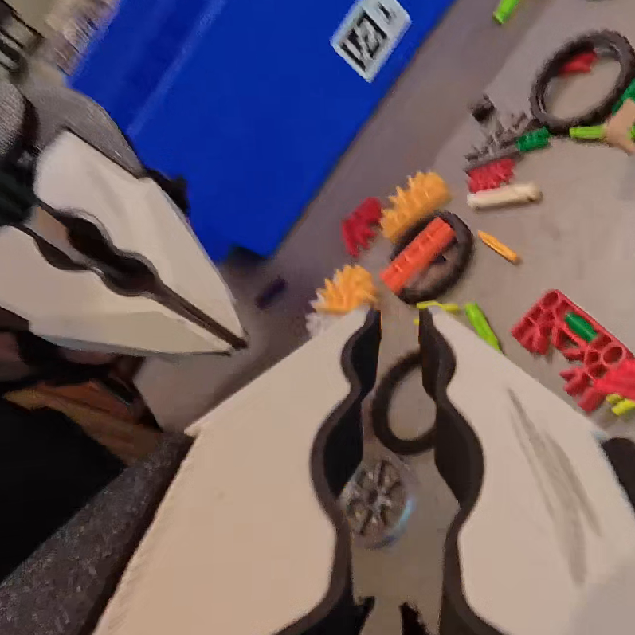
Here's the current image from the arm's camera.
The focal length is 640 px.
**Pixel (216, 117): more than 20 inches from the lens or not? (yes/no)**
No

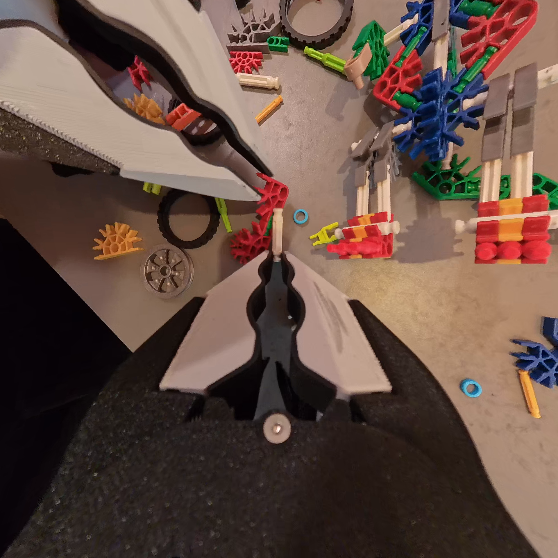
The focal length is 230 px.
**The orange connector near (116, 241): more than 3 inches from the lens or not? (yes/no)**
Yes

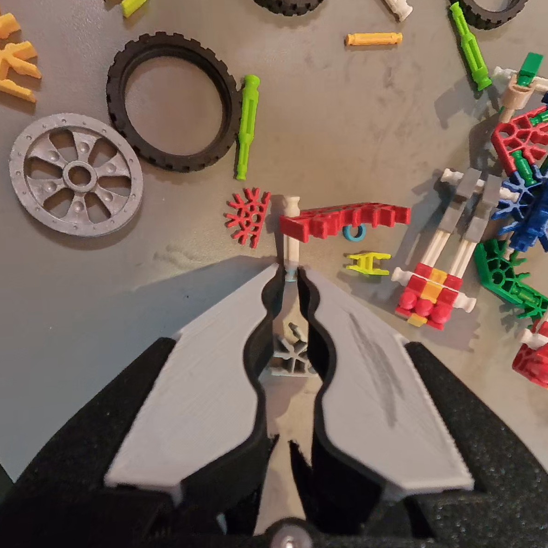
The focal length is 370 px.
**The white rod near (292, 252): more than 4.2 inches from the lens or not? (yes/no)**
Yes

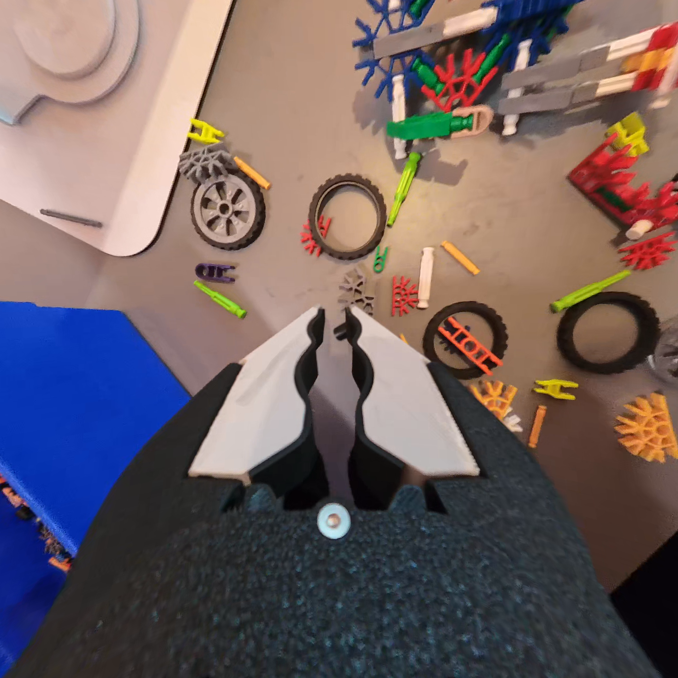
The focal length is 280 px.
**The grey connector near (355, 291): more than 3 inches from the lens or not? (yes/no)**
Yes

